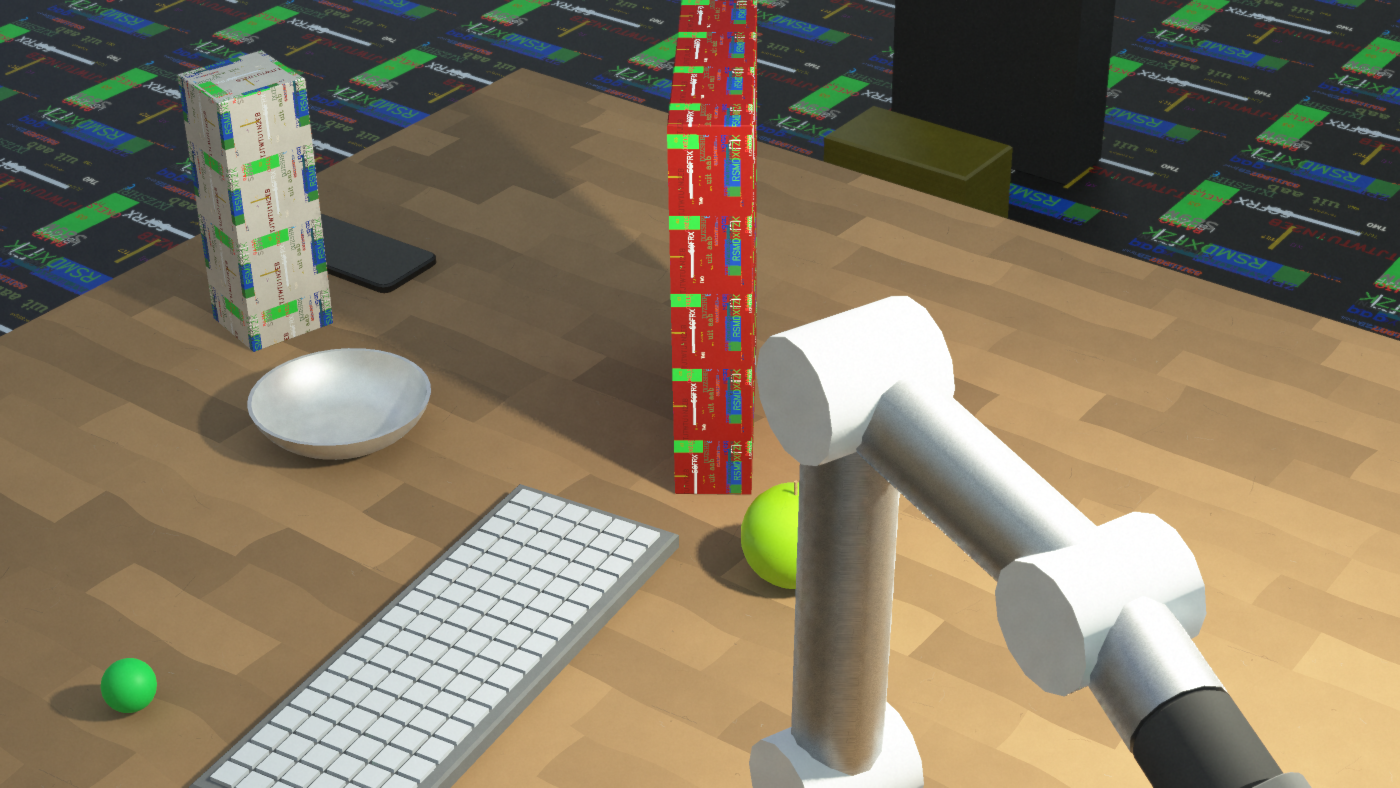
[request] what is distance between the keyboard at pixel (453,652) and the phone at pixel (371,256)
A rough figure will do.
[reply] 0.6 m
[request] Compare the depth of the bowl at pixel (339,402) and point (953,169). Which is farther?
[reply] point (953,169)
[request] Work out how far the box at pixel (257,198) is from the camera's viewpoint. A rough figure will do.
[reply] 1.7 m
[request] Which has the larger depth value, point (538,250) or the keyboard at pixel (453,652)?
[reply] point (538,250)
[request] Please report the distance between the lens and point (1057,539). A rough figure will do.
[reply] 1.0 m
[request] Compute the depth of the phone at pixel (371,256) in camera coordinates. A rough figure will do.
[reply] 1.9 m
